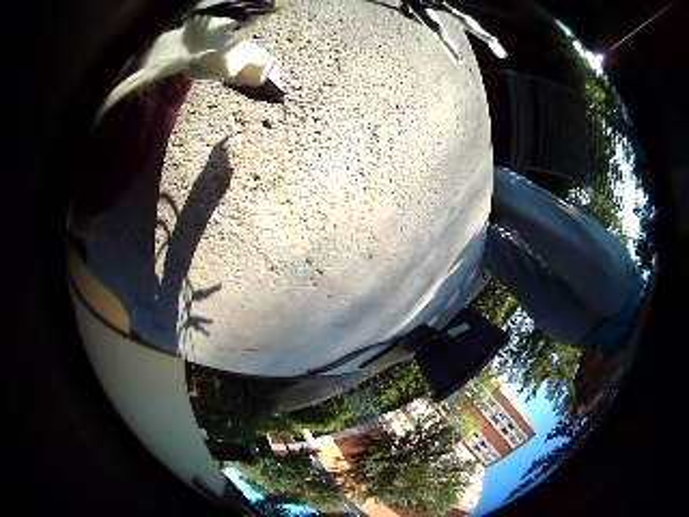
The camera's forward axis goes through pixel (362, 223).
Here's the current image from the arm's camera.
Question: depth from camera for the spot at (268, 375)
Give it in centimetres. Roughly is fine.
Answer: 25 cm.

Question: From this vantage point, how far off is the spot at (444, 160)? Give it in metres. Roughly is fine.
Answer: 0.15 m.

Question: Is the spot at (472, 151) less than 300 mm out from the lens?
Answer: Yep.

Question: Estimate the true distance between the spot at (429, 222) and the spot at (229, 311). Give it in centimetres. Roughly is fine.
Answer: 24 cm.

